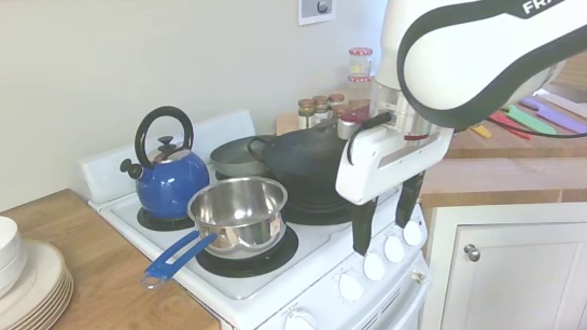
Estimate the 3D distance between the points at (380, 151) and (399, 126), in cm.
3.7
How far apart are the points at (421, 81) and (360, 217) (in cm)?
23.5
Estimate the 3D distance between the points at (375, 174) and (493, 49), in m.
0.201
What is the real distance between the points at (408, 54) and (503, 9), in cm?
7.6
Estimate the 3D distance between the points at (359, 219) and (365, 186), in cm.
8.2
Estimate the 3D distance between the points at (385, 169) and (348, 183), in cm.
4.9
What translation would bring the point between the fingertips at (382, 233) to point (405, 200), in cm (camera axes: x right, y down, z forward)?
3.3, -4.6, 0.5
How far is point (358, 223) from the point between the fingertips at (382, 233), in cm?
6.4
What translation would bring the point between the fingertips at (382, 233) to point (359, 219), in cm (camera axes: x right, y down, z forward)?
-4.4, -2.7, -4.6
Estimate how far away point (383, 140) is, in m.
0.465
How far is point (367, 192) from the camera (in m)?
0.482
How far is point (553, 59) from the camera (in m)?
0.294
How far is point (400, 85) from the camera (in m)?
0.461
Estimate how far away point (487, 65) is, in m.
0.314
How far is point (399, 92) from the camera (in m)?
0.463
